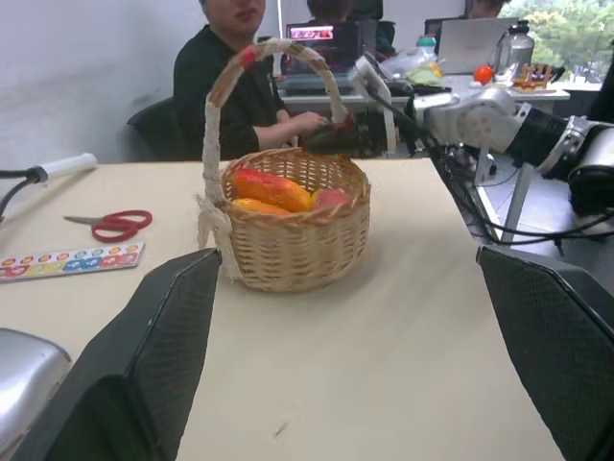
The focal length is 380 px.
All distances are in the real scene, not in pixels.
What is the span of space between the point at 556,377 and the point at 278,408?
0.943ft

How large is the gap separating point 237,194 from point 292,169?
3.94 inches

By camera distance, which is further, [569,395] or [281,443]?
[281,443]

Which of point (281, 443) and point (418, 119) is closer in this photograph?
point (281, 443)

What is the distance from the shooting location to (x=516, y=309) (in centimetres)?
8.4

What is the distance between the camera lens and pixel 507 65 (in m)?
1.38

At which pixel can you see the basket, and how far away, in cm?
(296, 245), 37.7 cm

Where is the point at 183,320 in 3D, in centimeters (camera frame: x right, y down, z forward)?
(-2.4, 1.7, 7.4)

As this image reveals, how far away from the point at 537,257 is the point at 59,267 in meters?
0.60

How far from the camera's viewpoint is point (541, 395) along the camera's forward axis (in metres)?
0.07

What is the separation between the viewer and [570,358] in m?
0.07

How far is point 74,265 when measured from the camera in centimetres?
53.1

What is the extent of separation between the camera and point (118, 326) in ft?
0.21

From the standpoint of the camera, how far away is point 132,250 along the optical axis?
0.56 meters

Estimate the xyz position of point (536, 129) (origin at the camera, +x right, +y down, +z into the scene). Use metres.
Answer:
(0.246, -0.108, 0.398)

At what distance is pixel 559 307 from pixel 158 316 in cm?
7.3

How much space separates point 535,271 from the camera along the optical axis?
0.08 metres

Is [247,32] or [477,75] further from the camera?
[477,75]
